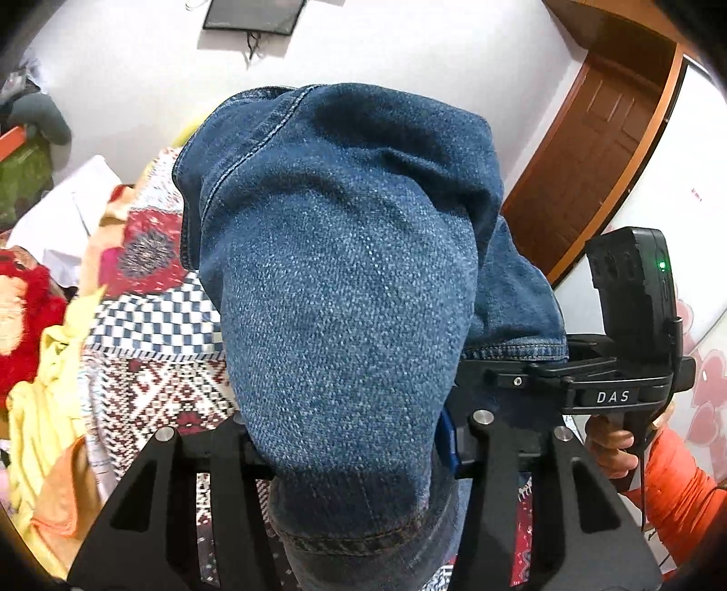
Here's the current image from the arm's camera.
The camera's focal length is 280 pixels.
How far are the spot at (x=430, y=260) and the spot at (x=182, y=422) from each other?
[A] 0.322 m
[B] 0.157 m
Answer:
[A]
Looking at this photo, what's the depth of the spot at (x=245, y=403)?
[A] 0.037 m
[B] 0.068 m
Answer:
[B]
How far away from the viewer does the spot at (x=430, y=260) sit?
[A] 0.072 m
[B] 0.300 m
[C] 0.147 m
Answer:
[A]
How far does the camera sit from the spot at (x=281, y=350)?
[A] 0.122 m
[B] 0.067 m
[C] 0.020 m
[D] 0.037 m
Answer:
[B]
